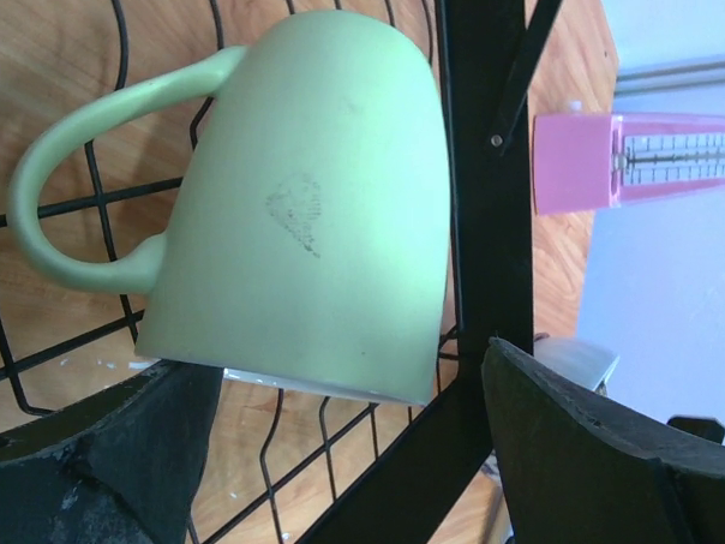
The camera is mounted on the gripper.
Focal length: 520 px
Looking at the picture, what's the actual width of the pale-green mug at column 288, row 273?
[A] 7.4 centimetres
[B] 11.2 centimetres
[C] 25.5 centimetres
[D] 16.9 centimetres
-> [B] 11.2 centimetres
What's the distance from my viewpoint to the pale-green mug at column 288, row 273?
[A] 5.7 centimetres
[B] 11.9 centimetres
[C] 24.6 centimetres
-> [B] 11.9 centimetres
